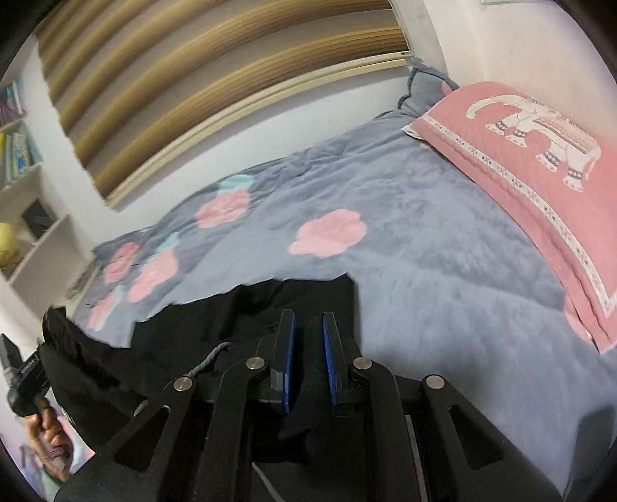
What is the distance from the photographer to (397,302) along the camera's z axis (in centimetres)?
30.5

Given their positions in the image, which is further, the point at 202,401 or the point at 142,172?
the point at 142,172

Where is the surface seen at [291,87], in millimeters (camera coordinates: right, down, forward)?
(-55, -572, 645)

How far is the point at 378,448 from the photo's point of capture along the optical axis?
0.138 ft

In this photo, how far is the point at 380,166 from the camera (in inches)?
22.32

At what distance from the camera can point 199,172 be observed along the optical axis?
0.825 metres

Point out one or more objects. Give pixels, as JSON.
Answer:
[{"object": "bookshelf", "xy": [23, 200]}, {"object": "black garment", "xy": [216, 328]}, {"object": "pink elephant pillow", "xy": [532, 162]}]

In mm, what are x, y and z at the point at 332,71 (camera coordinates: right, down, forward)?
(84, -630, 617)

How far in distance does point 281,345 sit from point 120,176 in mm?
1080

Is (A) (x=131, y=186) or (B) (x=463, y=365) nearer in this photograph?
(B) (x=463, y=365)

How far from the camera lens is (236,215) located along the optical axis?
0.687 meters

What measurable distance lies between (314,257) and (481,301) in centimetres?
29.2

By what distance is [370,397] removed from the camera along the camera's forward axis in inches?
2.39

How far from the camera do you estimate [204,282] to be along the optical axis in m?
0.514

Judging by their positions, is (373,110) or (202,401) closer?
(202,401)

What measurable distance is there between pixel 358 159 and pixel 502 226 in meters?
0.442

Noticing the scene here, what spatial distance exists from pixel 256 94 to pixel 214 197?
0.404m
